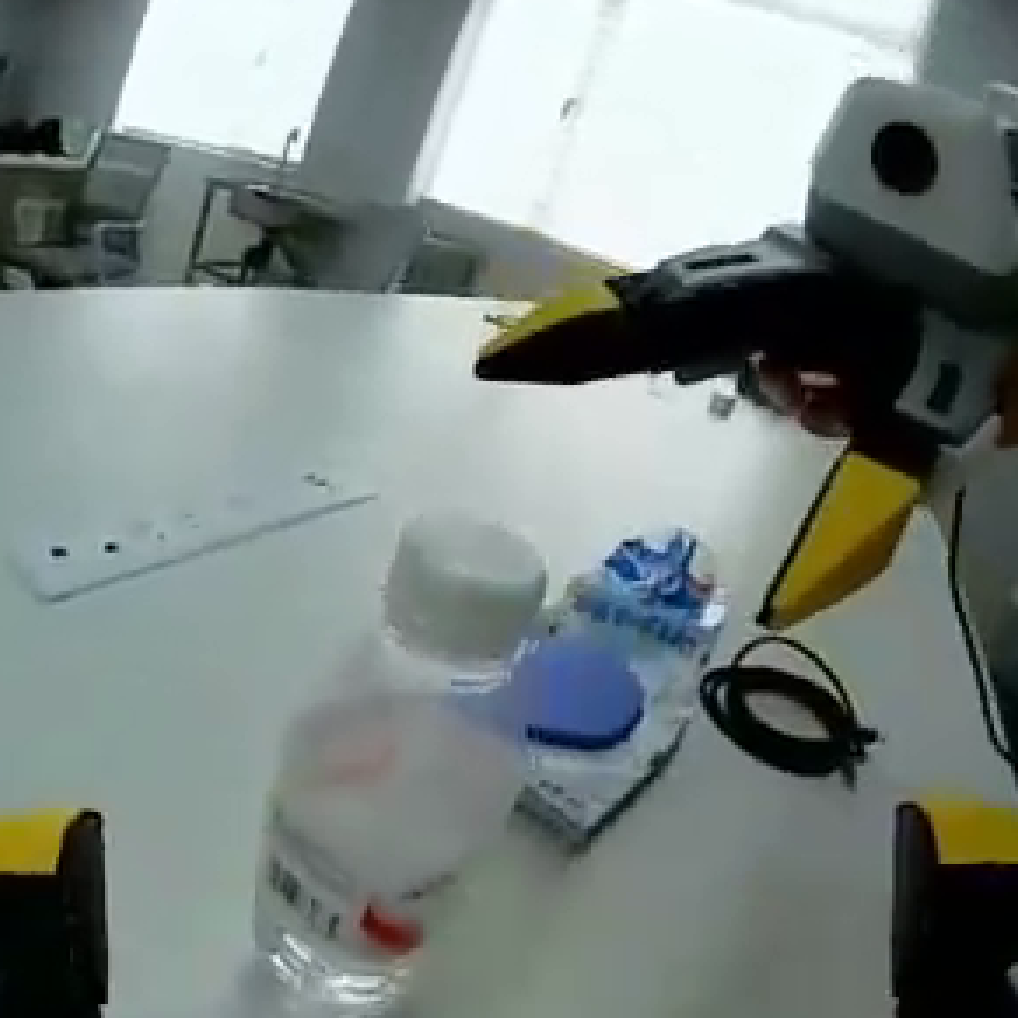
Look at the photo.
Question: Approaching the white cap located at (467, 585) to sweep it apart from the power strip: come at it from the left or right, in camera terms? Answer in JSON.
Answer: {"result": "left"}

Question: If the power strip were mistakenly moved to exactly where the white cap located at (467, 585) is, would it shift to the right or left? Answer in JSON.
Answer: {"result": "right"}

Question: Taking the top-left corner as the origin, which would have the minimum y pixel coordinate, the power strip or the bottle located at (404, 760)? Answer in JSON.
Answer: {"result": "the power strip"}

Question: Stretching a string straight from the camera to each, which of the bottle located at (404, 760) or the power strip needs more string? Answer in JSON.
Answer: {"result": "the power strip"}

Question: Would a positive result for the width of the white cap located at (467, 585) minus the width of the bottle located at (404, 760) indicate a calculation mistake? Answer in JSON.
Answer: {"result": "yes"}

